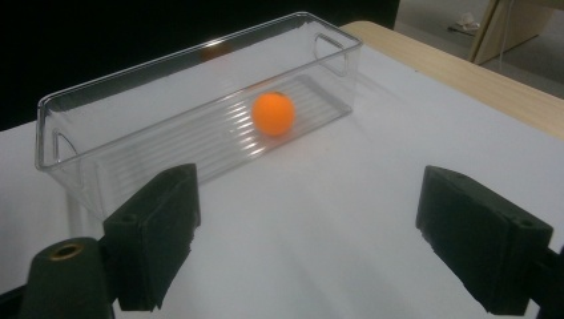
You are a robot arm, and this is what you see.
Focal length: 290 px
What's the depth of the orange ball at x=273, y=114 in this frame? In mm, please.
245 millimeters
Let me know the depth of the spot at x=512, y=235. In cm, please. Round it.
6 centimeters
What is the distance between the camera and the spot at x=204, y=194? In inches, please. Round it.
10 inches
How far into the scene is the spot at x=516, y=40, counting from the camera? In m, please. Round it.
1.48 meters
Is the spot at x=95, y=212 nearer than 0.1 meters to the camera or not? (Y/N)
N
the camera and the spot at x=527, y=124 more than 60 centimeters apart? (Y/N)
N
